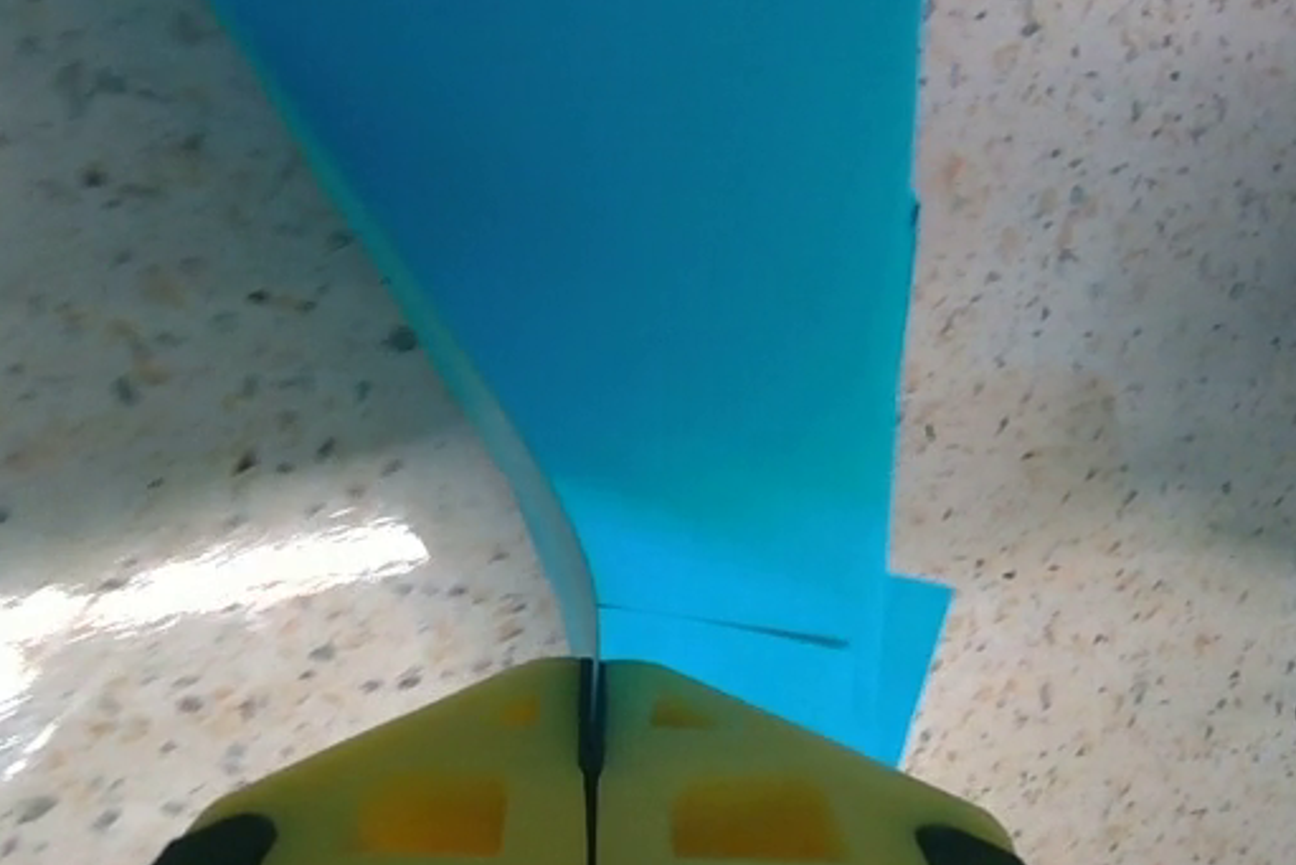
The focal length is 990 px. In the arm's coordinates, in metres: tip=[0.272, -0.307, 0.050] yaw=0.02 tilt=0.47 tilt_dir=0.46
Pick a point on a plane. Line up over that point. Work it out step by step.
Plane: pixel (632, 199)
Spot straight below the gripper: (469, 536)
Offset right in the picture ≈ 0.023 m
Offset up in the picture ≈ 0.043 m
Picture right, in the arm's axes = (cos(yaw), sin(yaw)) = (cos(0.02), sin(0.02)) = (1.000, 0.020)
Picture up, in the arm's axes = (-sin(yaw), cos(yaw)) = (-0.020, 1.000)
Move = offset right × picture right + offset up × picture up = 0.023 × (1.000, 0.020) + 0.043 × (-0.020, 1.000) = (0.022, 0.043) m
Target = tip + move = (0.272, -0.307) + (0.022, 0.043) = (0.294, -0.264) m
Distance to move = √(0.022² + 0.043²) = 0.048 m
Already lined up (within 0.02 m)? 0.048 ≥ 0.02, so no
